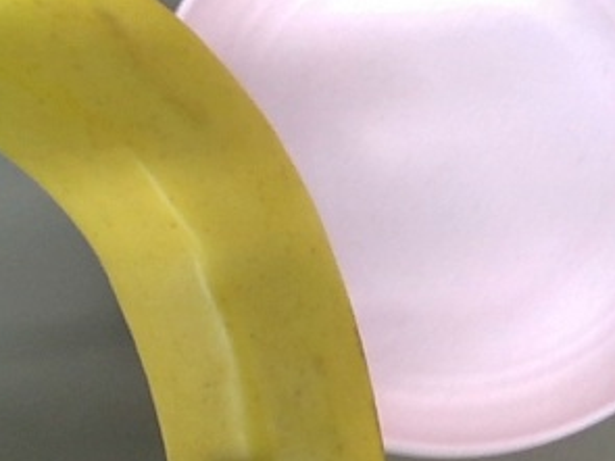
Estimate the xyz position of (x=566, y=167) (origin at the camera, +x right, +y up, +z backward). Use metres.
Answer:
(0.084, 0.020, -0.260)

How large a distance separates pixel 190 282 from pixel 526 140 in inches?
6.24

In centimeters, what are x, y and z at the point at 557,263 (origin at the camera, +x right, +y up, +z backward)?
(8.4, -1.1, -26.8)

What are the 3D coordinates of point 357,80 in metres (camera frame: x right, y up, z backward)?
(0.016, 0.048, -0.259)

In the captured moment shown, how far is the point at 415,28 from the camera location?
0.25m

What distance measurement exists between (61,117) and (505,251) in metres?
0.18

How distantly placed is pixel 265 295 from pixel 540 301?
162 mm

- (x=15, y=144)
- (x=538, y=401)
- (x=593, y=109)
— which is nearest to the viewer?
(x=15, y=144)

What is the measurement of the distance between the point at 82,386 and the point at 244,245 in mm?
203

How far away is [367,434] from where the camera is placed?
0.14 meters

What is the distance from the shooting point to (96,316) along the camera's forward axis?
0.998ft

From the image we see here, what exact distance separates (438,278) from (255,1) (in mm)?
109

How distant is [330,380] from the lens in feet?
0.46

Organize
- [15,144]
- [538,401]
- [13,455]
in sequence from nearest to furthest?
[15,144]
[538,401]
[13,455]

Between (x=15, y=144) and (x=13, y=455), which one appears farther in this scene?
(x=13, y=455)

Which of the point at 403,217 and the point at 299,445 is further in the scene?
the point at 403,217

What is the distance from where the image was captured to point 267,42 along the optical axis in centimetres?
25.6

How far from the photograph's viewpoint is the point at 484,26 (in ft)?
0.82

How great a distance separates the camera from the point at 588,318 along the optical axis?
0.883 ft

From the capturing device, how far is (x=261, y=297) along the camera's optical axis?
13.6 cm

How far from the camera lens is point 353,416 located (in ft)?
0.47

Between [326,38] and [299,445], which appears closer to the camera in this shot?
[299,445]

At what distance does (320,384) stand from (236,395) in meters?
0.01
